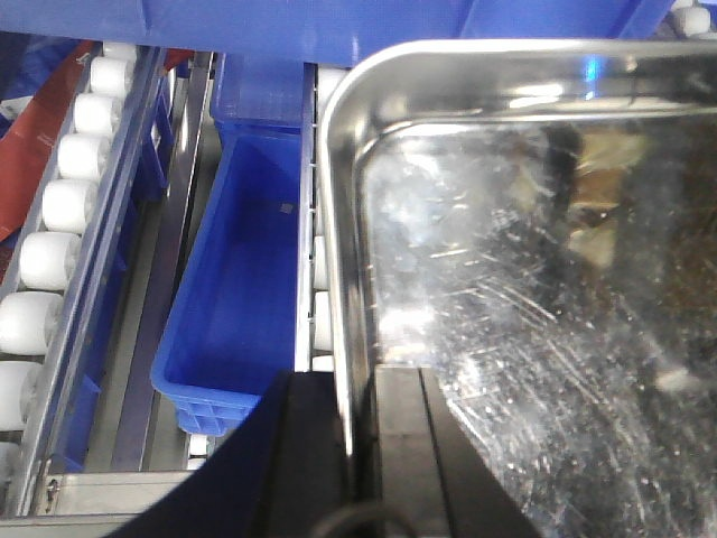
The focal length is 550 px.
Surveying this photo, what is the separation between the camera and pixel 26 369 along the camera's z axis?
0.267 m

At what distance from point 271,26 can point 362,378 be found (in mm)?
271

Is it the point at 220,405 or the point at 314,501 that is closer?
the point at 314,501

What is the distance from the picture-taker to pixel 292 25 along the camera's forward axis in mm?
328

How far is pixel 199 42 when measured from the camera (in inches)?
13.33

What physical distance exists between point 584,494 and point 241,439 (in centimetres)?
11.2

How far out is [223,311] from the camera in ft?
2.334

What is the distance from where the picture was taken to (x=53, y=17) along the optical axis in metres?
0.321

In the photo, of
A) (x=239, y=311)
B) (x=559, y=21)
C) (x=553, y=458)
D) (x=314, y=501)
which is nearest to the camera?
(x=314, y=501)

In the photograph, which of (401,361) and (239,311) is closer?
(401,361)

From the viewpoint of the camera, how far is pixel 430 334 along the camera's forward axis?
16.3cm

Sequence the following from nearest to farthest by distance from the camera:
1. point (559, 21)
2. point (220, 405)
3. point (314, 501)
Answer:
point (314, 501), point (559, 21), point (220, 405)

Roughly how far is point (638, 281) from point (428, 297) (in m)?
0.074

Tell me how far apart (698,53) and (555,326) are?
0.355 feet

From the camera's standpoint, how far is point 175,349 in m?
0.429

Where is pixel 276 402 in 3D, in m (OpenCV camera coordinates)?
(-0.012, 0.028, 0.099)

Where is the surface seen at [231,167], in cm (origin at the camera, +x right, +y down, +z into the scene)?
(-11.4, -7.7, 55.6)

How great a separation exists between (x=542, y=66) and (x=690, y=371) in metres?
0.108

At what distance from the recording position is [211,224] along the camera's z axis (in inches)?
18.53

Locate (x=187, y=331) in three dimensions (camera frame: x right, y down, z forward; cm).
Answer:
(-13.5, 7.5, 47.9)

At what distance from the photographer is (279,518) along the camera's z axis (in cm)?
7.4

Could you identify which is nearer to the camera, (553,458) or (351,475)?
(351,475)

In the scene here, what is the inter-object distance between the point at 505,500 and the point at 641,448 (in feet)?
0.359
